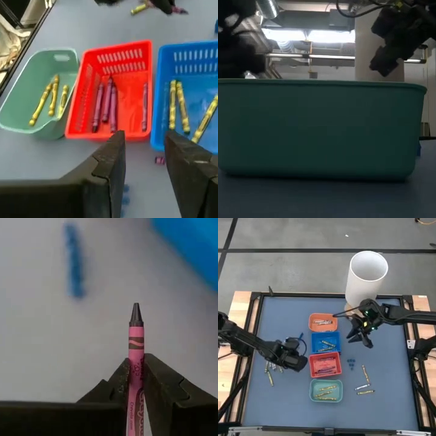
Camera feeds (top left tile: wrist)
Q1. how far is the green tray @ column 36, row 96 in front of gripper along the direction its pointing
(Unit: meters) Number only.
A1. 0.253

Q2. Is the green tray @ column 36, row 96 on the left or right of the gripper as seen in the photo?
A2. left

